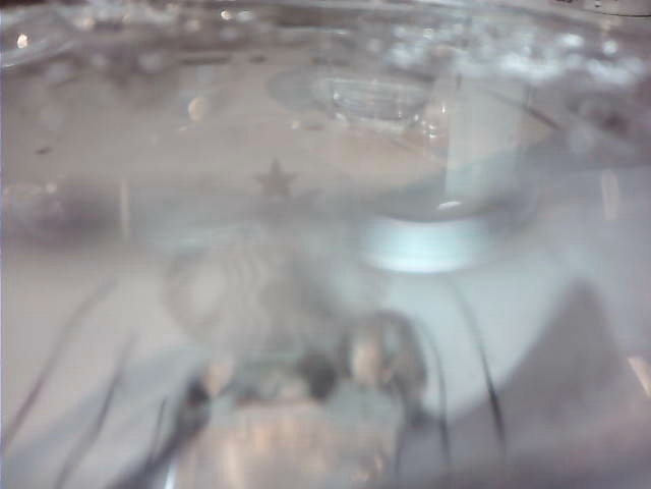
Question: Range to the spot at pixel column 119, row 169?
Answer: ~21.9 centimetres

Question: Say the depth of the spot at pixel column 412, row 402.
Answer: ~13.1 centimetres

Question: Estimate, in the real 3D scene, the distance from the spot at pixel column 412, row 402 to the spot at pixel column 119, row 169.
Answer: ~17.2 centimetres

Question: i need the depth for the spot at pixel column 90, row 392
Answer: ~12.8 centimetres

Question: If I drew a straight line from the spot at pixel column 90, row 392 to the spot at pixel column 117, row 421, how long would it be?
Answer: ~1.3 centimetres

Question: The spot at pixel column 55, row 375 — depth?
Answer: ~13.2 centimetres

Question: Estimate depth: the spot at pixel column 69, row 354.
Answer: ~13.8 centimetres

Question: So how far away from us is the spot at pixel column 75, row 342 in this picture?
Answer: ~14.1 centimetres

